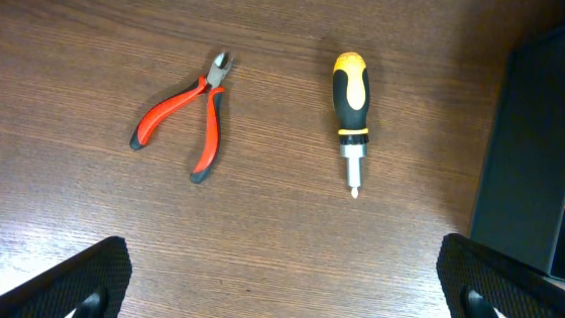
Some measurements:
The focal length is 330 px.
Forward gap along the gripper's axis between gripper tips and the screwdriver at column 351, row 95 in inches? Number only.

6.9

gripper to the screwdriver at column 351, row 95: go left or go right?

right

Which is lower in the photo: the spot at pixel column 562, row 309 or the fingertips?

the spot at pixel column 562, row 309

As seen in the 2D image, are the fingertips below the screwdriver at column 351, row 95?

yes

